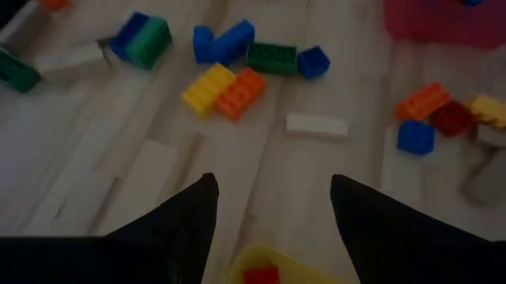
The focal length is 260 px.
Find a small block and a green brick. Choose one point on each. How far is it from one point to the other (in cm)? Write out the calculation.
Small block: at (329, 127), depth ≈ 29.8 cm
Green brick: at (271, 58), depth ≈ 32.5 cm
Offset in the image plane ≈ 11.1 cm
Depth offset = 32.5 - 29.8 = 2.7 cm
Distance = √(offset in the image plane² + depth offset²) = √(11.1² + 2.7²) = 11.4 cm
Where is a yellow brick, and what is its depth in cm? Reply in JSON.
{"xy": [209, 85], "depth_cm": 30.6}
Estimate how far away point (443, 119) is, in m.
0.306
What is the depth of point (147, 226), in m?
0.063
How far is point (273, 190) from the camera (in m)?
0.281
